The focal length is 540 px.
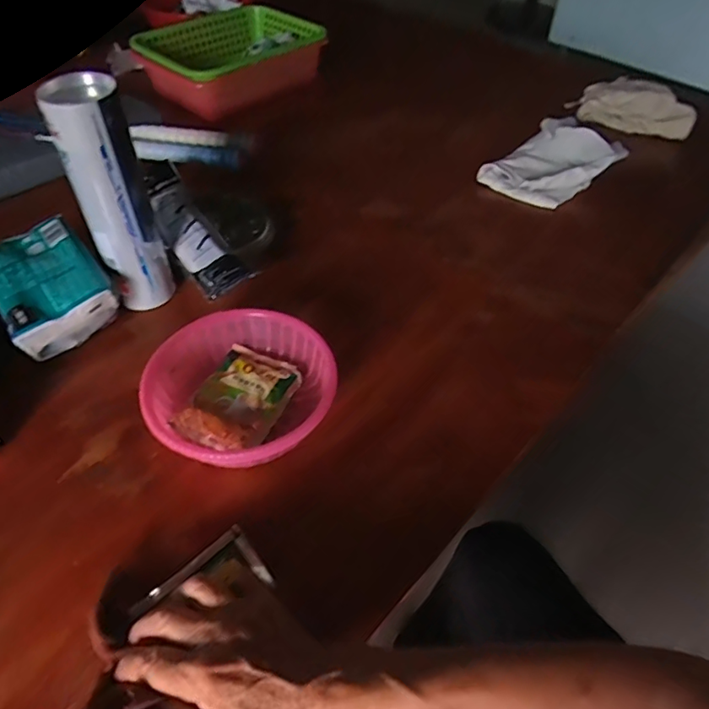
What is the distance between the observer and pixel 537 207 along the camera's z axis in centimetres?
75.4

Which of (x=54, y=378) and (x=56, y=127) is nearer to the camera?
(x=56, y=127)

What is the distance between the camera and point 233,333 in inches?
21.70

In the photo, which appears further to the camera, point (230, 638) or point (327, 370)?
point (327, 370)

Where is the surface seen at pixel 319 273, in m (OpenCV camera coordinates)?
(-0.041, -0.095, 0.625)

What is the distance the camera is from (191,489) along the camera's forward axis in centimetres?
46.7

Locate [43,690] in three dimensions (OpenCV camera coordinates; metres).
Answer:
(-0.211, 0.228, 0.366)

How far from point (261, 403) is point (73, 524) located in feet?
0.596

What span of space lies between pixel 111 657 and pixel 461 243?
549mm

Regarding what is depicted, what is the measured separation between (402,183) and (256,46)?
1.316ft

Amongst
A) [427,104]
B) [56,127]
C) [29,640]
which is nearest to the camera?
[29,640]

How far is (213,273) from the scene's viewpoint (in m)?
0.575

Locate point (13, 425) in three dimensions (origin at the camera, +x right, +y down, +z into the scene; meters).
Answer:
(-0.315, 0.066, 0.498)

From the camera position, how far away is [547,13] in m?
2.164

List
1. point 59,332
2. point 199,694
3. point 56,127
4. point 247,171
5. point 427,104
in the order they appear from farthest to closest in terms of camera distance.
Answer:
point 427,104
point 247,171
point 59,332
point 56,127
point 199,694

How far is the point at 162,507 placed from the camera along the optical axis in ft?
1.483

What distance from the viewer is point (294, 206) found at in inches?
29.34

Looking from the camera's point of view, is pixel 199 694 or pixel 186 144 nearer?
pixel 199 694

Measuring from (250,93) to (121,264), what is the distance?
45.0 centimetres

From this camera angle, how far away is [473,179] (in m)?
0.809

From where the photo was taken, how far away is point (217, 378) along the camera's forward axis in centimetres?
52.2

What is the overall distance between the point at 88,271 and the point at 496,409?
443 millimetres

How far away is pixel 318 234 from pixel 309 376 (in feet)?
0.707
